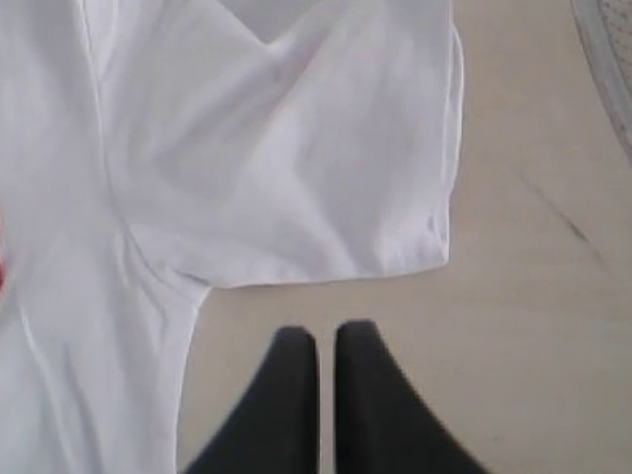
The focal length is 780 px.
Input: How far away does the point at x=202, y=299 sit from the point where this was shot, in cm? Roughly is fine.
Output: ~29 centimeters
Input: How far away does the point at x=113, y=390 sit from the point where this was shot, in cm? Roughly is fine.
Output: ~28 centimeters
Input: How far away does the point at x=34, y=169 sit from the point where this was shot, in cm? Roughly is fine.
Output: ~31 centimeters
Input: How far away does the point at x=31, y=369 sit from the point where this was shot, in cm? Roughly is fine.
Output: ~29 centimeters
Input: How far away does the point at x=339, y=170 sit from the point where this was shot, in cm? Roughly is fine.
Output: ~28 centimeters
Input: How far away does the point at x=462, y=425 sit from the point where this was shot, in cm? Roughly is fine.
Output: ~26 centimeters
